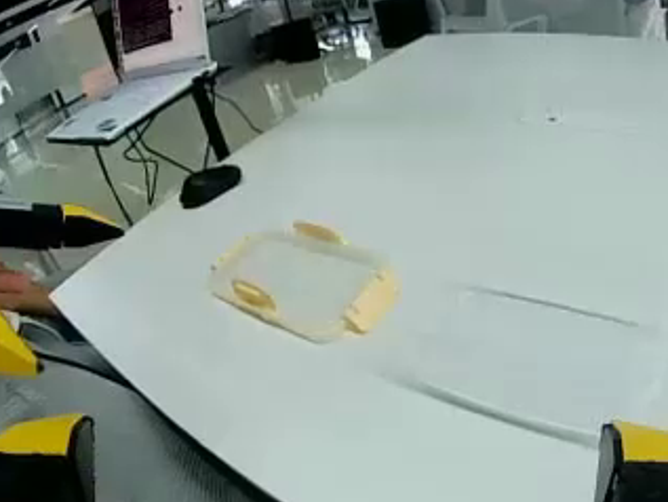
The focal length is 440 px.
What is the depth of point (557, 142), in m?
0.53
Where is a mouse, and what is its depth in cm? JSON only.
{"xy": [211, 182], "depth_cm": 63.3}
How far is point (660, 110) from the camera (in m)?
0.54
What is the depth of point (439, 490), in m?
0.22
